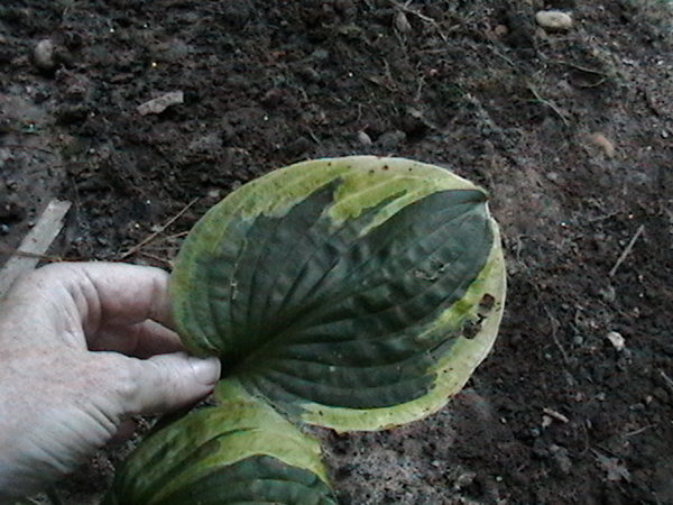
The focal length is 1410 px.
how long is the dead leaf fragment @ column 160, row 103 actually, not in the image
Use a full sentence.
The maximum extent of the dead leaf fragment @ column 160, row 103 is roughly 3.1 centimetres.
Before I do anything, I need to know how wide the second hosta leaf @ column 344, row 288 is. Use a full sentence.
Width-wise, the second hosta leaf @ column 344, row 288 comes in at 12.3 centimetres.
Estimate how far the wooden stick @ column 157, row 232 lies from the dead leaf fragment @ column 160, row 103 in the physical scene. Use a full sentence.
In the real scene, the dead leaf fragment @ column 160, row 103 and the wooden stick @ column 157, row 232 are separated by 9.9 centimetres, point to point.
